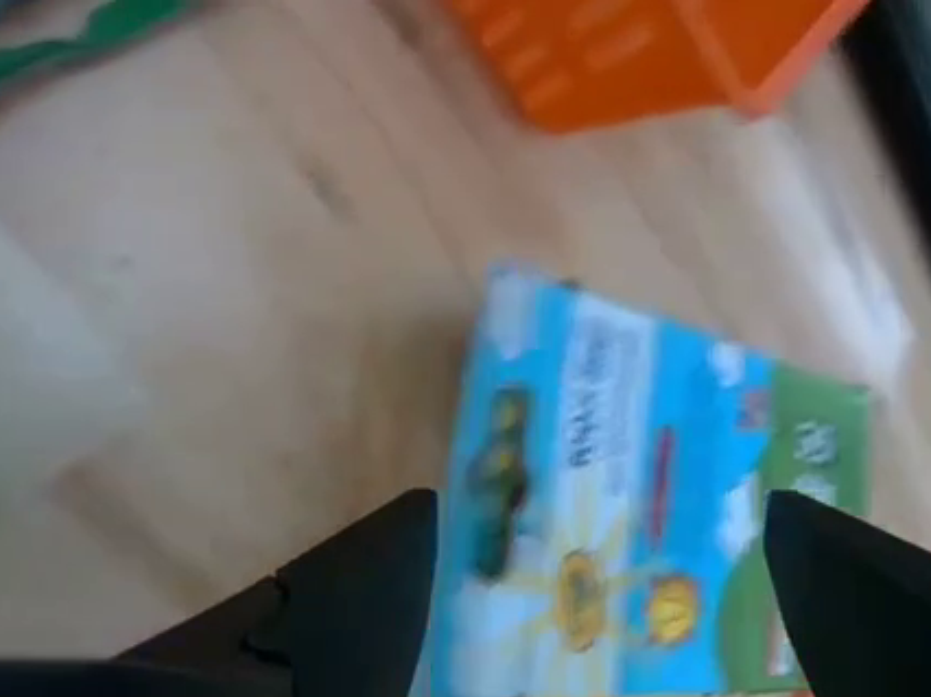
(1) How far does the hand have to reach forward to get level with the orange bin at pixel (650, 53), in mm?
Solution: 35 mm
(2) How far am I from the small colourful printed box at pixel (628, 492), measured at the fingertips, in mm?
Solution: 25 mm
